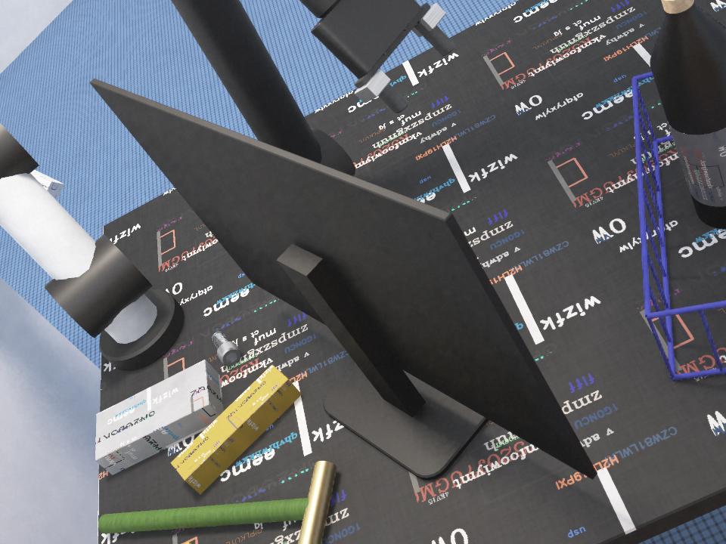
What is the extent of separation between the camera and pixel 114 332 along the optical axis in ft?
4.744

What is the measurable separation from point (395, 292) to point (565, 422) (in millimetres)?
195

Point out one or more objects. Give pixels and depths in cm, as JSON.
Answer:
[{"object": "bolt", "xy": [226, 349], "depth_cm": 135.7}, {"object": "hammer", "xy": [239, 512], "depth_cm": 116.0}]

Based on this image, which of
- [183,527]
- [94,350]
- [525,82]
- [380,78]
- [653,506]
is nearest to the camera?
[380,78]

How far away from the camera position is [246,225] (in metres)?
1.119

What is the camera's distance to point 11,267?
3128 mm

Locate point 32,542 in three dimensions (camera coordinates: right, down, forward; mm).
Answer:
(-527, 432, 1539)

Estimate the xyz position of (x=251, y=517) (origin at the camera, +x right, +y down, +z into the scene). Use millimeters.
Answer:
(-133, 294, 1152)

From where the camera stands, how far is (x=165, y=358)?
57.32 inches

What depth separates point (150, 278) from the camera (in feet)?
5.292

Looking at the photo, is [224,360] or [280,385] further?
[224,360]

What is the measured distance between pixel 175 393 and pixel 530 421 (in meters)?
0.588

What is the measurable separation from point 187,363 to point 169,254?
277mm

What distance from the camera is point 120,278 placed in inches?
54.72

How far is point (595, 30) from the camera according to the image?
4.949ft

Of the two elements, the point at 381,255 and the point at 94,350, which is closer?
the point at 381,255

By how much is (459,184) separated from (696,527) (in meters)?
0.692

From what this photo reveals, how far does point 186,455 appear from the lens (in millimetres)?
1244
